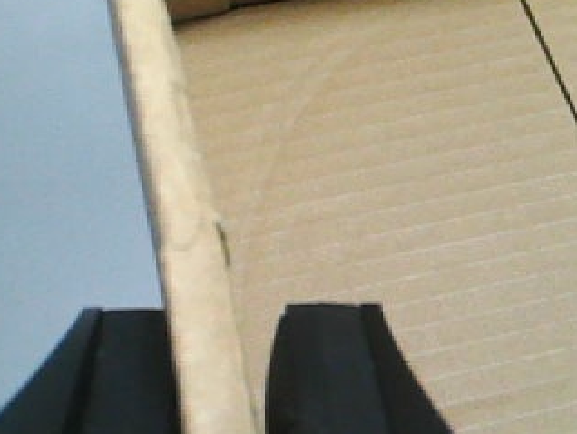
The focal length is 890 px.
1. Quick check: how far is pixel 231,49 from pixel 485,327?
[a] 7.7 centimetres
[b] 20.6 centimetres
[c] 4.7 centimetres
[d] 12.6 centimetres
d
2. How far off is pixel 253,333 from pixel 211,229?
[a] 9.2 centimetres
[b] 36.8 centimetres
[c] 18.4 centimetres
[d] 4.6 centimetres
c
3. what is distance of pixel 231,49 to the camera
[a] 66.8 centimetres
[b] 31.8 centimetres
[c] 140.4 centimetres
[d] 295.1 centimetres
b
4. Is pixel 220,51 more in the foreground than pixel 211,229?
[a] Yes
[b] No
b
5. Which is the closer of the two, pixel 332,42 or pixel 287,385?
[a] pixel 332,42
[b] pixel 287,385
b
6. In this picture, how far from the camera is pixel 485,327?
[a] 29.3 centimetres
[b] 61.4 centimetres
a
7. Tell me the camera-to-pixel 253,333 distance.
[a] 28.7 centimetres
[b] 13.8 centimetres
a
